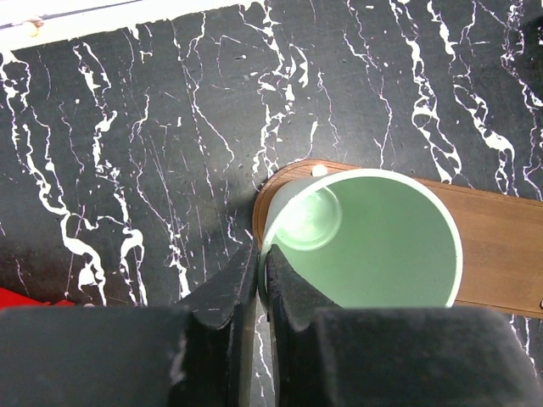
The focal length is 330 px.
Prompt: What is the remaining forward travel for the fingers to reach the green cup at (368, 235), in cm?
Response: 3.3 centimetres

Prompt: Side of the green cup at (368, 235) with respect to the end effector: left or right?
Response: right

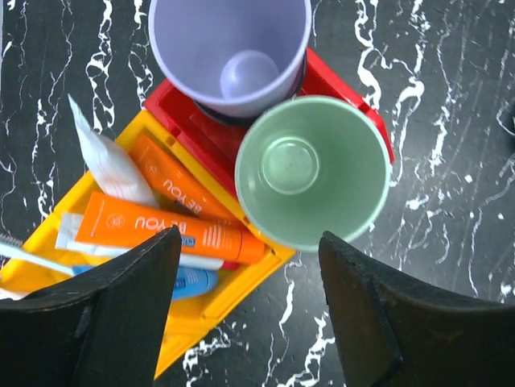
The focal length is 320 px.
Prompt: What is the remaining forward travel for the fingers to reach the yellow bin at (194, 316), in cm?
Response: 2.0 centimetres

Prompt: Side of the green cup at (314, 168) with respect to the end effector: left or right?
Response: right

